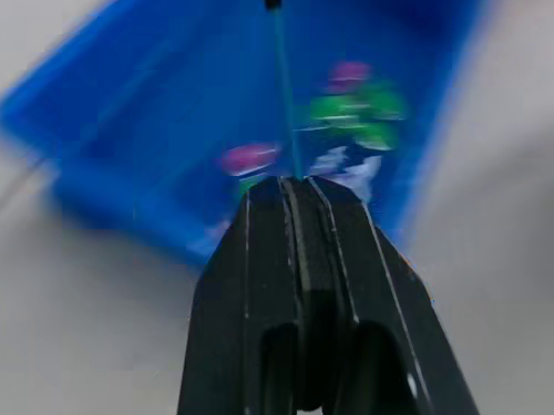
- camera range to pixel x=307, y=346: 6.2 centimeters
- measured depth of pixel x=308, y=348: 6.3 centimeters
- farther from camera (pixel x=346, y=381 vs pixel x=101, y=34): Pixel x=101, y=34
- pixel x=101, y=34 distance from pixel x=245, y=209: 19.5 centimeters
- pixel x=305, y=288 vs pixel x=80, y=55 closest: Pixel x=305, y=288
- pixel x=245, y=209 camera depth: 7.3 centimeters
